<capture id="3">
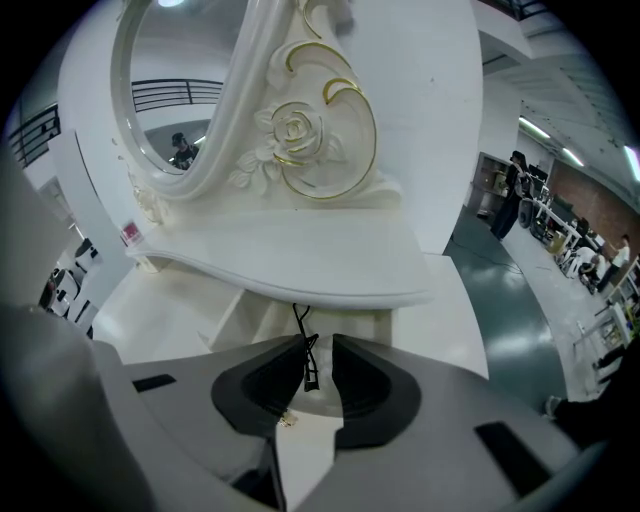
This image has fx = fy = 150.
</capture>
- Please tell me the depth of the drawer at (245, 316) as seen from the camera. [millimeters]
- About 136 mm
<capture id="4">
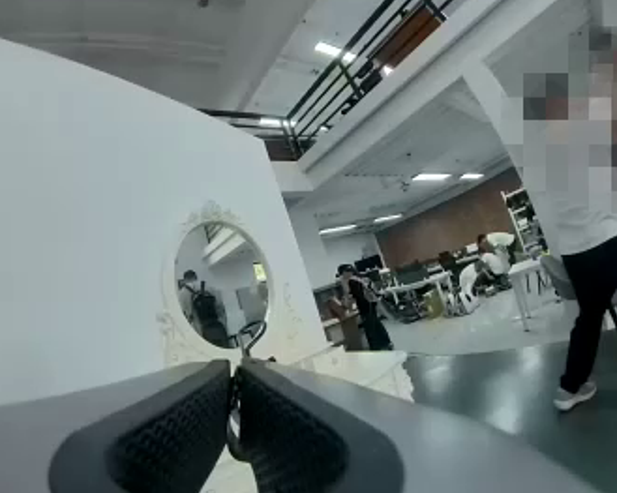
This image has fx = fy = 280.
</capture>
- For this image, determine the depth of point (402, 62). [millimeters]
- About 2502 mm
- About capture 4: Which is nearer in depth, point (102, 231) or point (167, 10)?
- Point (102, 231)
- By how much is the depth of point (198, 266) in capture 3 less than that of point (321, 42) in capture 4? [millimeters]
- 4314 mm
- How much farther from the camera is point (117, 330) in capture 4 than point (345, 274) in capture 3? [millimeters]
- 726 mm
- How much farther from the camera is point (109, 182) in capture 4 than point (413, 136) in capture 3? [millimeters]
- 821 mm
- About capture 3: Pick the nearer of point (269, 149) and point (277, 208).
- Point (269, 149)
